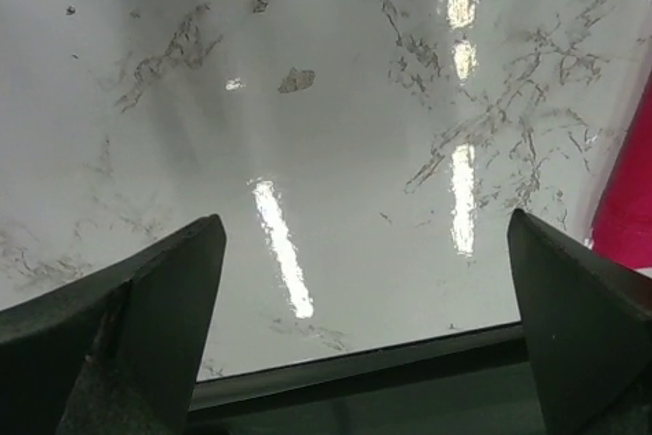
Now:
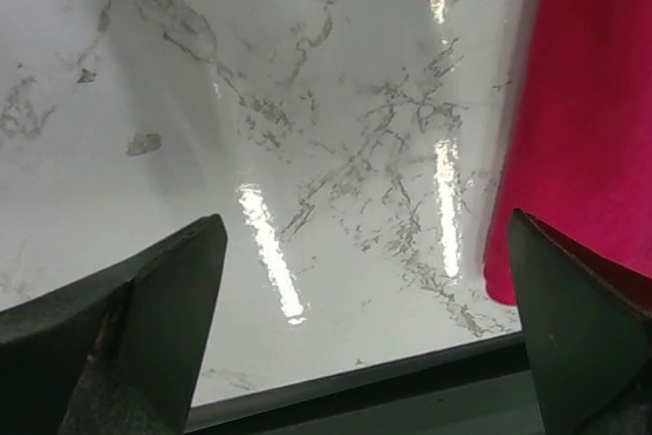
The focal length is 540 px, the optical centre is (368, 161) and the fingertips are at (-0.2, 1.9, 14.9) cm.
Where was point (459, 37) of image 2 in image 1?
out of view
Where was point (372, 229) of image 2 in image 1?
[493, 185]
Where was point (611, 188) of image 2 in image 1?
out of view
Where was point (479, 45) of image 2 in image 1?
out of view
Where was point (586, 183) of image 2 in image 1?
out of view
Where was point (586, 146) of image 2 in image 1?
out of view
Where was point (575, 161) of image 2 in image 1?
out of view
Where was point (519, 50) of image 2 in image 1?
out of view
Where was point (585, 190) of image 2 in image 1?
out of view
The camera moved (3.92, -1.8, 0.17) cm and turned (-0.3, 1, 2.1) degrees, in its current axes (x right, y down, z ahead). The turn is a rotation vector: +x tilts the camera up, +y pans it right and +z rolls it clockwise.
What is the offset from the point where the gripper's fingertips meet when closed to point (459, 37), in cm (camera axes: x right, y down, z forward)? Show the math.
In image 1: out of view, so can't triangulate
Depth ≈ 14.7 cm
Right of the camera = (x - centre x) · depth / focal length = (459 - 368) · 14.7 / 540 = 2.5 cm
Down from the camera = (y - centre y) · depth / focal length = (37 - 161) · 14.7 / 540 = -3.4 cm
Offset = (right, down, depth) - fingertips = (2.5, -3.4, 14.7) - (-0.2, 1.9, 14.9) = (2.7, -5.3, -0.2) cm
Between the fingers? no
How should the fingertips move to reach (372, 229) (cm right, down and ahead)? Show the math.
In image 1: (493, 185)
Lens distortion: small
Without the rotation = (493, 185) rotated by (0.3, -1, -2.1) degrees = (484, 178)
Disparity in x = 484 - 372 = 112 px
Pixels from centre = 484 - 368 = 116 px
Depth = (focal length · move right - pixels from centre · move ahead) / disparity = (540 · 3.92 - 116 · 0.17) / 112 = (2116.8 - 19.72) / 112 = 2097.08 / 112 = 18.7 cm
Right of the camera = (x - centre x) · depth / focal length = (372 - 368) · 18.7 / 540 = 0.1 cm
Down from the camera = (y - centre y) · depth / focal length = (229 - 161) · 18.7 / 540 = 2.4 cm
Offset = (right, down, depth) - fingertips = (0.1, 2.4, 18.7) - (-0.2, 1.9, 14.9) = (0.3, 0.5, 3.8) cm
Between the fingers? no
